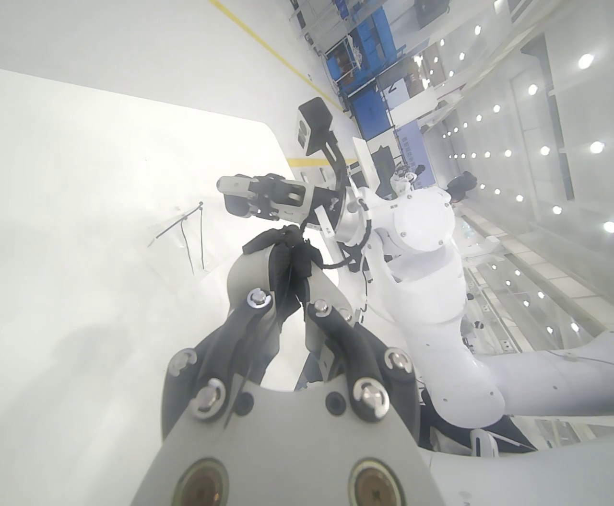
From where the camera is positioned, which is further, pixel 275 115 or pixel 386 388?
pixel 275 115

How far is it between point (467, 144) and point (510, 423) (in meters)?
6.76

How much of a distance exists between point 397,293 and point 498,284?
6.66 meters

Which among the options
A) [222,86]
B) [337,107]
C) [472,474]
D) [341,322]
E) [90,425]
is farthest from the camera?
[337,107]

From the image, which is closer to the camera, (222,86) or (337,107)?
(222,86)

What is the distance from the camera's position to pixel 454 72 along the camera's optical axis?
4.89m

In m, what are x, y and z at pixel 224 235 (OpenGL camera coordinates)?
(-0.136, 0.030, -0.408)

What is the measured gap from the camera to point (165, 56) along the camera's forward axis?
4.250 ft

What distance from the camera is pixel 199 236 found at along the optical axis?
1.192 ft

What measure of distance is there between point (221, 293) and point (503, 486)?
0.45 meters

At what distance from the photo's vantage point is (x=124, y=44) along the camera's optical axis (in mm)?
1100

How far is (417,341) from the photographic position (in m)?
0.30

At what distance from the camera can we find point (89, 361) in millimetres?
214

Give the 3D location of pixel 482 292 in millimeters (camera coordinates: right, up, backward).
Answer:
(4242, -919, -4837)

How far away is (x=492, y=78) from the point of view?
183.92 inches

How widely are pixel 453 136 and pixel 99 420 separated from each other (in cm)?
756.3

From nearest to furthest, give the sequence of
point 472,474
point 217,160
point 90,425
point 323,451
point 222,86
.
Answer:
point 323,451, point 90,425, point 472,474, point 217,160, point 222,86

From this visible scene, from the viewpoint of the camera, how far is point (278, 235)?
0.413 ft

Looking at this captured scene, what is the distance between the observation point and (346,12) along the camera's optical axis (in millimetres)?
3802

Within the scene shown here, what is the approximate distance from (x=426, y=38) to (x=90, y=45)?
5647mm

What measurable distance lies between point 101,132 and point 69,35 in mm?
1206

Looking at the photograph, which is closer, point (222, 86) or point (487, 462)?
point (487, 462)

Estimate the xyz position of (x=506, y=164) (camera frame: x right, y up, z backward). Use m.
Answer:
(5.002, 2.057, -5.056)
